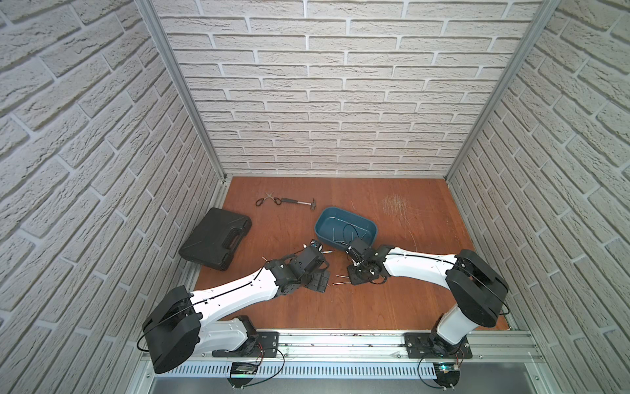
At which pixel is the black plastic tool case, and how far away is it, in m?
(212, 245), 0.915 m
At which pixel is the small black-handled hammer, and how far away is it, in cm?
(313, 205), 110.0 cm
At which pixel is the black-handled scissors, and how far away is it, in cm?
(259, 202), 112.2 cm
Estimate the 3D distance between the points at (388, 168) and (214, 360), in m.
1.072
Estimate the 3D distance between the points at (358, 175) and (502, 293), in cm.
87.2
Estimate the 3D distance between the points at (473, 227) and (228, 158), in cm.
120.7
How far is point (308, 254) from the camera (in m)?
0.634
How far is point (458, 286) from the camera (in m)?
0.455
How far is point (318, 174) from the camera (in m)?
1.268
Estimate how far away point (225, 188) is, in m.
1.198
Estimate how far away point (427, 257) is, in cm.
55.0
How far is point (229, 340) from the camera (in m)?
0.587
